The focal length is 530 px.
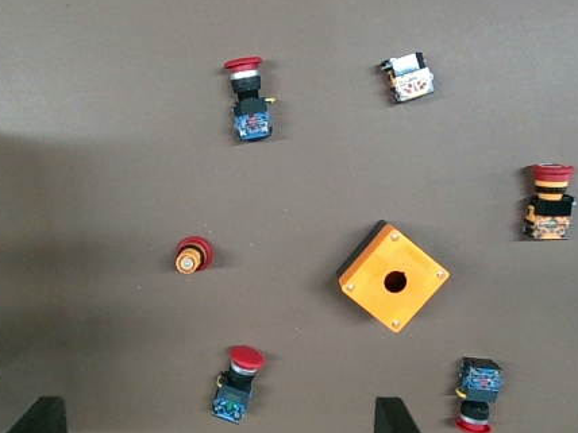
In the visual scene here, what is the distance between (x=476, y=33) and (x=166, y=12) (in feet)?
1.011

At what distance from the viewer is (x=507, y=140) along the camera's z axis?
54.7 centimetres

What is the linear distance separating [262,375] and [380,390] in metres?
0.133

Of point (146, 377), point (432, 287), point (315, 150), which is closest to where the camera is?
point (432, 287)

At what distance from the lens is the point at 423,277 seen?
0.502 m

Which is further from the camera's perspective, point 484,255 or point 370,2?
point 484,255

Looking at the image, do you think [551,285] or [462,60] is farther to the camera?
[551,285]

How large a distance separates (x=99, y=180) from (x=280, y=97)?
0.687 feet

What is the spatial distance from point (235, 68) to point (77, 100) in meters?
0.172

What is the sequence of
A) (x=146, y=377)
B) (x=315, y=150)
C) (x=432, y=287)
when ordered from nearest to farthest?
(x=432, y=287)
(x=315, y=150)
(x=146, y=377)

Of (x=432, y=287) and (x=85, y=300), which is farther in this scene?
(x=85, y=300)

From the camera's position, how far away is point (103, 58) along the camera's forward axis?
1.743ft

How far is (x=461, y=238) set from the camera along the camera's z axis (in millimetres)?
562

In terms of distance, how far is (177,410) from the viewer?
589mm

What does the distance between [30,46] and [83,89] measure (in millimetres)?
68

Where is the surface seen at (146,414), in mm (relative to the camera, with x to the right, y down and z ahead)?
(-165, 230, 589)

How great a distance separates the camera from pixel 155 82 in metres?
0.535

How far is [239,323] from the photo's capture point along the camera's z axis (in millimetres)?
574

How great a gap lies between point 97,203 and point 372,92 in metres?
0.309

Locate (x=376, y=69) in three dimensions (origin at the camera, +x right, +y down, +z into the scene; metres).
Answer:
(0.087, -0.147, 0.536)

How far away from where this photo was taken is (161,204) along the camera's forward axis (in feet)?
1.815

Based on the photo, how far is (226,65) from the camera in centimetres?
50.5

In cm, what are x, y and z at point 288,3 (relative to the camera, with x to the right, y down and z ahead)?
(-0.1, -21.1, 52.5)
